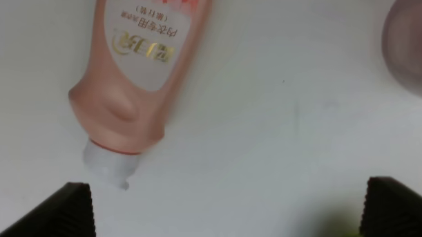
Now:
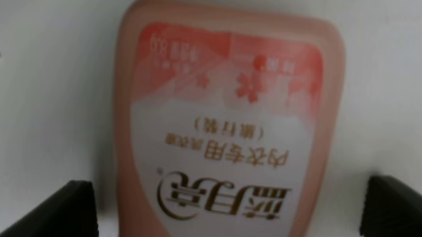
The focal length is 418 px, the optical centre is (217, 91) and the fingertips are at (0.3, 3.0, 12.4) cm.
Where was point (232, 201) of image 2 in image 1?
[147, 49]
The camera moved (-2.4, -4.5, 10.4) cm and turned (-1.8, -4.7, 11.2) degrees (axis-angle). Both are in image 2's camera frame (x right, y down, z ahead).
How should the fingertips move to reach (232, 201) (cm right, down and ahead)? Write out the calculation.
In image 1: (147, 49)
Lens distortion: small
Without the rotation = (147, 49) rotated by (1.8, 4.7, -11.2) degrees = (173, 47)
Shift in y = 47 - 201 = -154 px
Pixels from centre = 47 - 91 = -44 px
Depth = (focal length × move down - pixels from centre × move ahead) / shift = (418 × (-4.5) - (-44) × 10.4) / (-154) = (-1881 - (-457.6)) / (-154) = -1423.4 / (-154) = 9.2 cm
Right of the camera = (x - centre x) × depth / focal length = (232 - 217) × 9.2 / 418 = 0.3 cm
Down from the camera = (y - centre y) × depth / focal length = (201 - 91) × 9.2 / 418 = 2.4 cm
From the fingertips = (right, down, depth) - fingertips = (0.3, 2.4, 9.2) - (0.3, 3.0, 12.4) = (0.0, -0.6, -3.2) cm
Is that point where the fingertips would close? no
